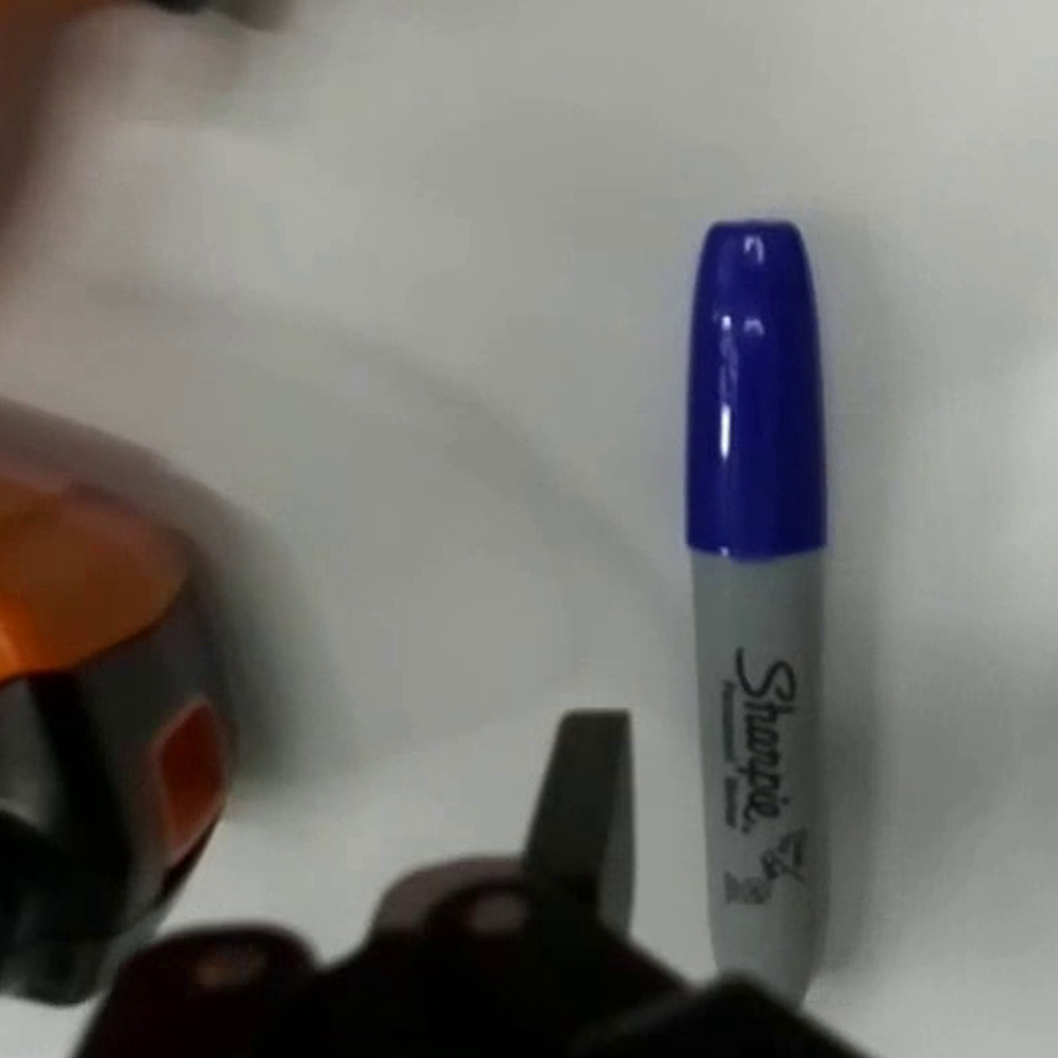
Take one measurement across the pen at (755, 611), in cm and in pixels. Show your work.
Physical size: about 2.0 cm
Opposite edges: (694, 611), (822, 611)
Size in the image = 822 - 694 = 128 px
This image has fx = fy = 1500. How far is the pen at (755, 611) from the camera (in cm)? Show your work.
Distance = focal length * physical size / size in the image = 1500 * 2.0 / 128 = 23.4 cm
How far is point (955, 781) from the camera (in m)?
0.255
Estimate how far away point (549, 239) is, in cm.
22.5
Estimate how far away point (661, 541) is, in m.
0.240
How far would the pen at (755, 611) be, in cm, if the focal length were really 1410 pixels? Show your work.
Distance = focal length * physical size / size in the image = 1410 * 2.0 / 128 = 22.0 cm
